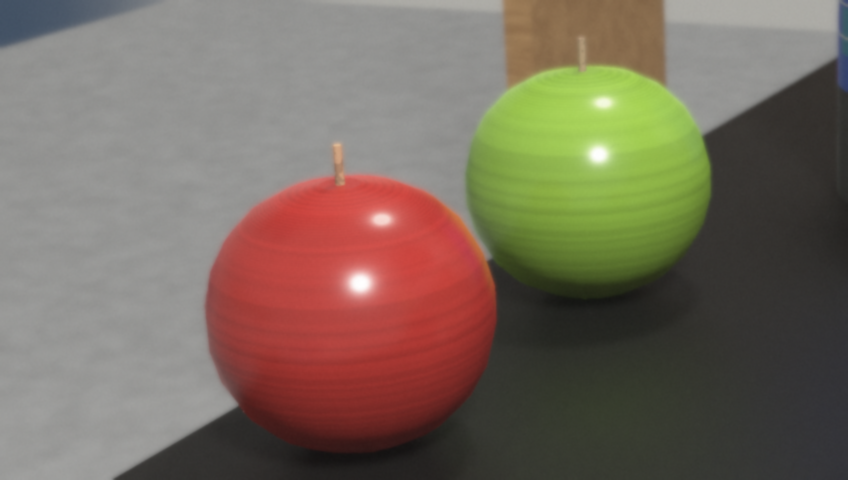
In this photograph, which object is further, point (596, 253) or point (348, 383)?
point (596, 253)

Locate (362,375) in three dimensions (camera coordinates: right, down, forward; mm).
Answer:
(-15, 32, 429)

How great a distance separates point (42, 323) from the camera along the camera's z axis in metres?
3.24

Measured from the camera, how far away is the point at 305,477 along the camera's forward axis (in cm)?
45.2

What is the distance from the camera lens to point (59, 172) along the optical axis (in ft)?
13.85

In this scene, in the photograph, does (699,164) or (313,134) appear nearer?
(699,164)

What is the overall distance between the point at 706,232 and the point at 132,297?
2799mm

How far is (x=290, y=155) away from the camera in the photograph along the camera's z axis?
13.888 feet

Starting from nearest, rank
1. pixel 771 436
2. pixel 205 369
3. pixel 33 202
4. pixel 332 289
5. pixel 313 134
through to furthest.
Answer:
pixel 332 289 → pixel 771 436 → pixel 205 369 → pixel 33 202 → pixel 313 134

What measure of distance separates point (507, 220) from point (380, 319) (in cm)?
11.7

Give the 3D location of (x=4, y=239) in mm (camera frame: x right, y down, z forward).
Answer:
(-867, -1, 3741)

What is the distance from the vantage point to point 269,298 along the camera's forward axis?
0.43m

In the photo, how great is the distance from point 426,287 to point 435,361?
1.8 cm

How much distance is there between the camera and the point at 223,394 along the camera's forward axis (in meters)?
2.87

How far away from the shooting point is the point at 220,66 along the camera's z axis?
5229 mm

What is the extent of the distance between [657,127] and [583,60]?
34 millimetres

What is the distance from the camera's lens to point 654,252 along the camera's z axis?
53.6 cm

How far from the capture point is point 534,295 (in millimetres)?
568

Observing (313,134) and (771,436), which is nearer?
(771,436)

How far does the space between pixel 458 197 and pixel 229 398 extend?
3.594 ft

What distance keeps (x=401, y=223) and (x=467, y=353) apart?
0.118ft

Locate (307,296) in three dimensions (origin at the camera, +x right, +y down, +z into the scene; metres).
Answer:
(-0.028, 0.013, 0.428)

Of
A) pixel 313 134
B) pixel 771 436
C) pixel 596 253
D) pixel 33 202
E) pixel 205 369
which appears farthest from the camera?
pixel 313 134
